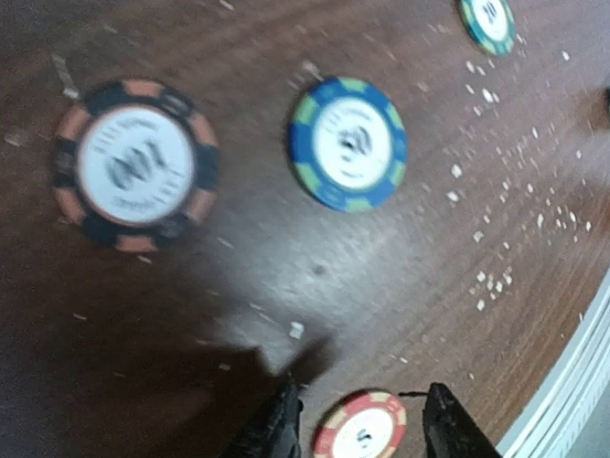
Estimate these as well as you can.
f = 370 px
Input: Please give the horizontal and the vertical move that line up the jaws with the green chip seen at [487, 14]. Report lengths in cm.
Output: 5.5cm to the right; 10.6cm up.
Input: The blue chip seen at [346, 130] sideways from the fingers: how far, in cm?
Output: 0.5cm to the left.
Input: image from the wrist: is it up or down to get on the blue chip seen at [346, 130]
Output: Up.
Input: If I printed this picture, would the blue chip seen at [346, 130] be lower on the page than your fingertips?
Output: No.
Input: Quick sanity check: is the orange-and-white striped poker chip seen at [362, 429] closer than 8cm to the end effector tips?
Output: Yes.
